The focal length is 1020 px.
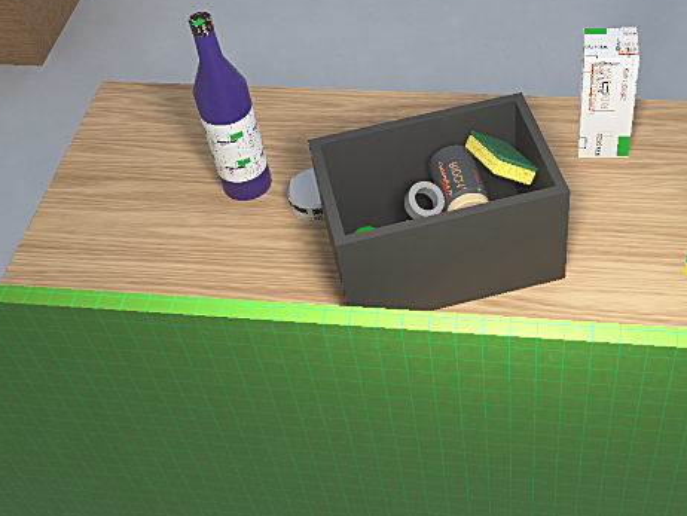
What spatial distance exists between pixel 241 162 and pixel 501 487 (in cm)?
67.7

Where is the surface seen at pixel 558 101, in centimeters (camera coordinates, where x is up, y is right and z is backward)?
(25.1, 34.4, -162.7)

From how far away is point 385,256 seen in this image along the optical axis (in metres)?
1.28

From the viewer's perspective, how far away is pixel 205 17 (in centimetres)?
137.1

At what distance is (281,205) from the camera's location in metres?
1.55

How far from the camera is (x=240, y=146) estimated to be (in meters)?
1.49

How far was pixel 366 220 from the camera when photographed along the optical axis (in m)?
1.50

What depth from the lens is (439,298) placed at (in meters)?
1.36

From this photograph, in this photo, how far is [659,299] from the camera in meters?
1.34

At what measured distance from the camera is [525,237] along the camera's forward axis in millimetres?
1309

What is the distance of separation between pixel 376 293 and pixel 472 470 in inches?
14.20

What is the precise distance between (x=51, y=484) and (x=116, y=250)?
41.5 cm

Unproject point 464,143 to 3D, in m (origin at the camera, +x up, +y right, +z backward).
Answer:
(0.160, 0.169, -1.426)

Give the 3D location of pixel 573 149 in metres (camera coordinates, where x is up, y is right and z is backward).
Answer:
(0.167, 0.352, -1.552)

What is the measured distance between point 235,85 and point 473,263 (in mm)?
413

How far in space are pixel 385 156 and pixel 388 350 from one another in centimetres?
56.9

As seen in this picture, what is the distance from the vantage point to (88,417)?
1.08m
